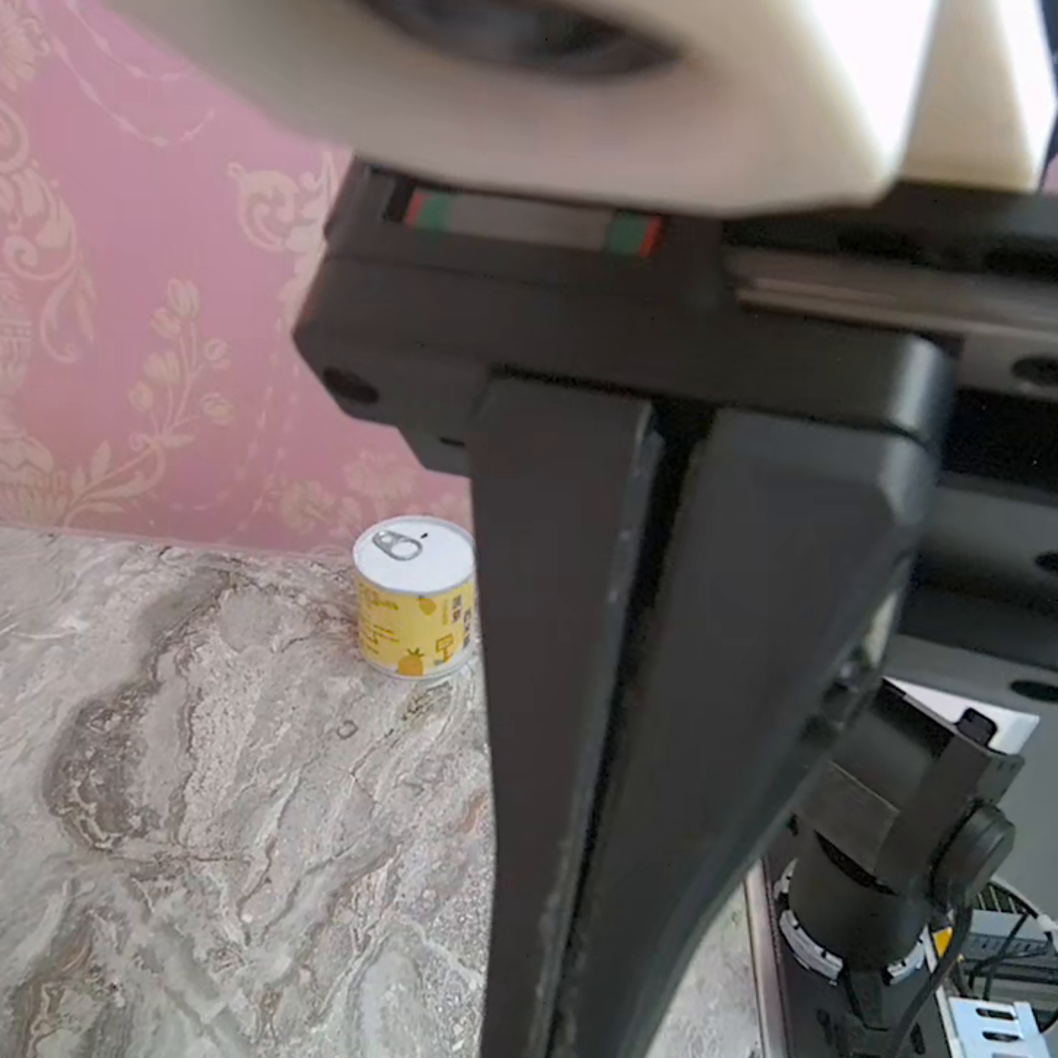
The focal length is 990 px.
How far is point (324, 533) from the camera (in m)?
0.757
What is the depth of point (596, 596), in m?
0.099
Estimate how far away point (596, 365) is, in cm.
10.2
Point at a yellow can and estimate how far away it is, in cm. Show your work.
Pixel: (412, 559)
Edge pixels: (414, 517), (414, 677)
Size in pixels = 677 - 517 = 160 px
True size ~ 9.2 cm
Depth = focal length * true size / size in pixels = 990 * 9.2 / 160 = 56.9 cm
